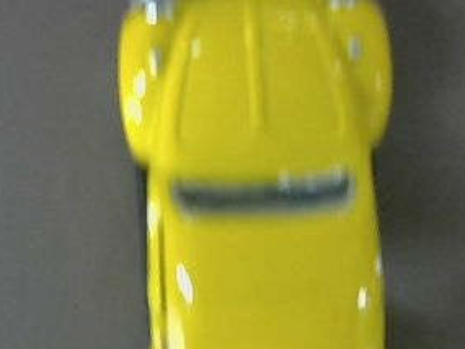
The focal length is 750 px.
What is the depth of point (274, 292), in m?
0.12
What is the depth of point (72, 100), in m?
0.15
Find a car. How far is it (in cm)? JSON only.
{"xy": [255, 59], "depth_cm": 11.8}
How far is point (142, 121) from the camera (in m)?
0.12
